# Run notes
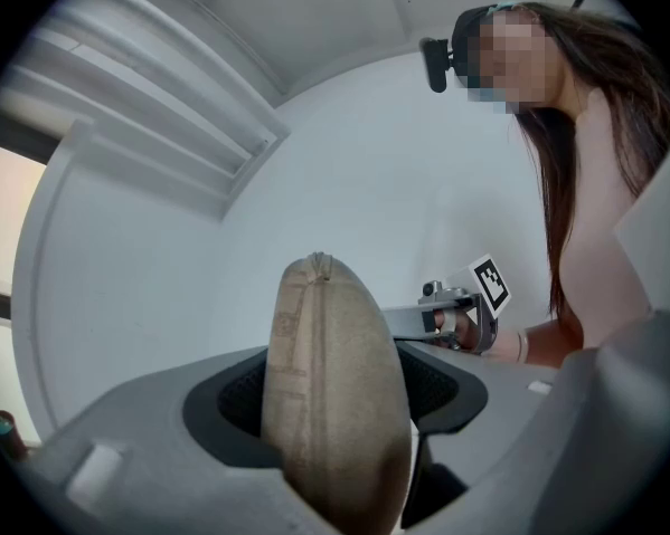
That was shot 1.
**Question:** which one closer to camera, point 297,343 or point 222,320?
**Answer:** point 297,343

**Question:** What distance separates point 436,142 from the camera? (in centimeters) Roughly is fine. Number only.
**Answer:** 45

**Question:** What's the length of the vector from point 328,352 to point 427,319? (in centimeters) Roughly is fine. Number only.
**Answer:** 11

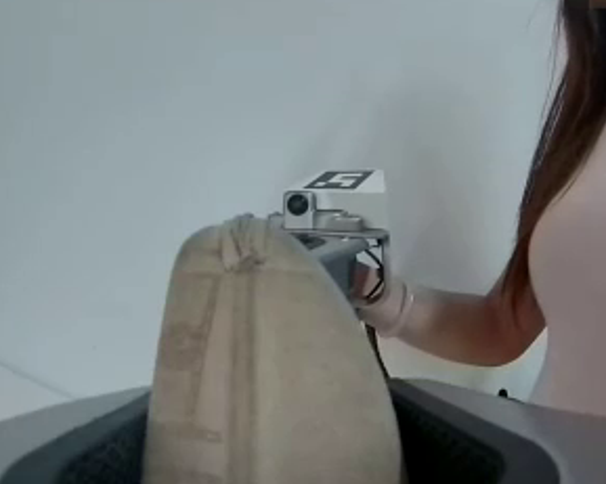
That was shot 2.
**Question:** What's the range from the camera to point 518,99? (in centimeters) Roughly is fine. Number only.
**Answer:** 49

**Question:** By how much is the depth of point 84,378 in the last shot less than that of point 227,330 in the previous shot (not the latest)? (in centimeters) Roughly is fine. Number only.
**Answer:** 34

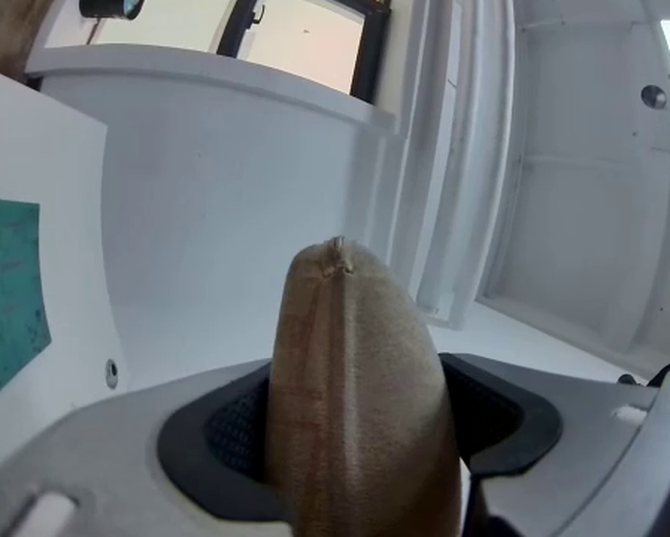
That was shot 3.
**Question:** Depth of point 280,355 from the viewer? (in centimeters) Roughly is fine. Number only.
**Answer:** 8

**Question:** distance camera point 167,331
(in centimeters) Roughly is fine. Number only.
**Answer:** 79

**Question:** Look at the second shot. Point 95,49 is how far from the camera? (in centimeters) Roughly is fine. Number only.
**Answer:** 46

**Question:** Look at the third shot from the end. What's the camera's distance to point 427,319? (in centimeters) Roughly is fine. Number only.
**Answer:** 14

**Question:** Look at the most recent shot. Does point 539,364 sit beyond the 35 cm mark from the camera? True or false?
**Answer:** true

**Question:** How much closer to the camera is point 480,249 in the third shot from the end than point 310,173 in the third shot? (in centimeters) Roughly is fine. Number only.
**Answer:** 67

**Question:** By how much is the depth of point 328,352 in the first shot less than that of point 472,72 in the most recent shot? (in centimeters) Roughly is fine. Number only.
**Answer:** 73

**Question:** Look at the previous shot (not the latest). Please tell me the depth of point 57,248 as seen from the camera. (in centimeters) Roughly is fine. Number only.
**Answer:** 46

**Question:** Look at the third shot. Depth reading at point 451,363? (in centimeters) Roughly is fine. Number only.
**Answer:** 8

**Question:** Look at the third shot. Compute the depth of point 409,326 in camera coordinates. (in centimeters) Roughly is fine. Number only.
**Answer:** 8

